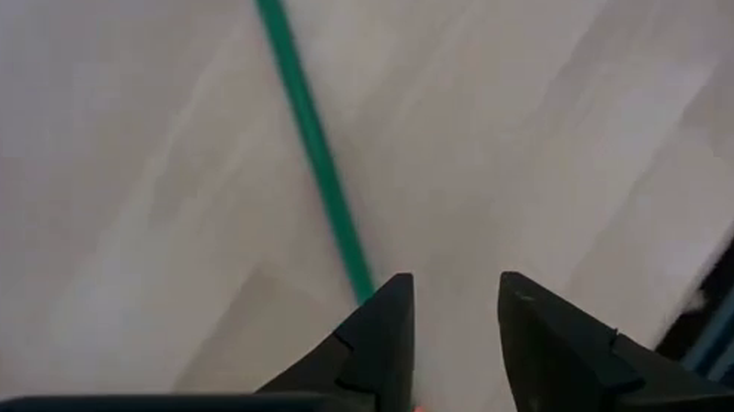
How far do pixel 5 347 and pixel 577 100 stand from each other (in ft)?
0.68

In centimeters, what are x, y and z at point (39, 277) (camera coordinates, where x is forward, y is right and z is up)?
(15.9, -10.3, -2.3)

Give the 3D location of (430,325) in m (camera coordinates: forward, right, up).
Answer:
(0.169, 0.023, -0.043)

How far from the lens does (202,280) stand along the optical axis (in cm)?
16.3

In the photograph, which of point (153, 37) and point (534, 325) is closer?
point (534, 325)

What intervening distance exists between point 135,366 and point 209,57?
0.10 meters

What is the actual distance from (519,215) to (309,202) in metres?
0.07

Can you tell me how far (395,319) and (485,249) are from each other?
0.10 meters

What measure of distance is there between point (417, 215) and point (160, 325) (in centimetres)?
9.3

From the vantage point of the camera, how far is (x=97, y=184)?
158 millimetres

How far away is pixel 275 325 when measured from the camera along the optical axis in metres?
0.17

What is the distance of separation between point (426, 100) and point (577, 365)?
115 mm

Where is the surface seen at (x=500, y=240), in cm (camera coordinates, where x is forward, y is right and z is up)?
(16.8, 4.8, -1.2)

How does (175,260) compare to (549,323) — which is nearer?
(549,323)

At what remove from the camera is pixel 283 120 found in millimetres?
159

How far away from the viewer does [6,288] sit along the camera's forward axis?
0.16 meters

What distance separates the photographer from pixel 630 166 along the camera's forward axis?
6.62 inches

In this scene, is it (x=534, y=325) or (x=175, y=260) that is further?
(x=175, y=260)

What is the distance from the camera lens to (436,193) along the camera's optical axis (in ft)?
0.54

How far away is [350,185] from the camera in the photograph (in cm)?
16.2

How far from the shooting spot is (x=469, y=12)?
0.521 feet
